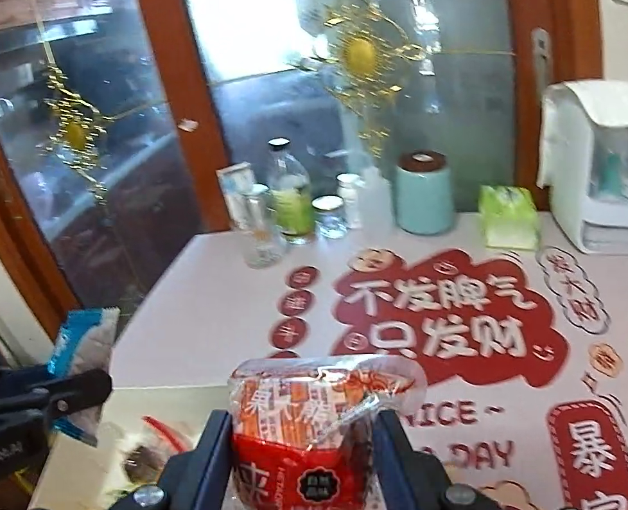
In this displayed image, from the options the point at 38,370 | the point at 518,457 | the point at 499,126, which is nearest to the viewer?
the point at 38,370

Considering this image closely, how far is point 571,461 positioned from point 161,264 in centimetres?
98.9

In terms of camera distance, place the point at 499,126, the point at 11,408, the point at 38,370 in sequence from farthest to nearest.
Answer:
the point at 499,126 > the point at 38,370 > the point at 11,408

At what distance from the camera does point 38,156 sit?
0.846 metres

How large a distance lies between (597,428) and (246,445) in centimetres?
41.1

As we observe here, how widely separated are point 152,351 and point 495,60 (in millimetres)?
776

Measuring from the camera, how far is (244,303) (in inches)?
24.01

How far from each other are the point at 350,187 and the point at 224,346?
1.188 ft

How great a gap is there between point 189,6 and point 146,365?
2.138 ft

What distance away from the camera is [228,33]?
0.646 m

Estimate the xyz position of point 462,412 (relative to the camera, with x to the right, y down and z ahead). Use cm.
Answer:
(16.2, 16.4, 37.5)

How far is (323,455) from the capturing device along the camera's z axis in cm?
9.2

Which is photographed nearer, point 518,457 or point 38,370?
point 38,370

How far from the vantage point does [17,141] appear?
825 millimetres

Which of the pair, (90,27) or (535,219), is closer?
(535,219)

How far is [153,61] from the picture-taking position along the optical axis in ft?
2.169

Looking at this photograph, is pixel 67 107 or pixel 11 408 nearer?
pixel 11 408

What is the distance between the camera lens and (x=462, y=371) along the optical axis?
423 millimetres

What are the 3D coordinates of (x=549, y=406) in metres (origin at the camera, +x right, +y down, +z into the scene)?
(0.264, 0.155, 0.353)

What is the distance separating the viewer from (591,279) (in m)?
0.512

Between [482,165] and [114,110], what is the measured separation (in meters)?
0.800

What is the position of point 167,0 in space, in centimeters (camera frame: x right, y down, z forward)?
(-26.6, -49.5, 59.5)

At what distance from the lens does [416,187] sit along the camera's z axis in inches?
25.46
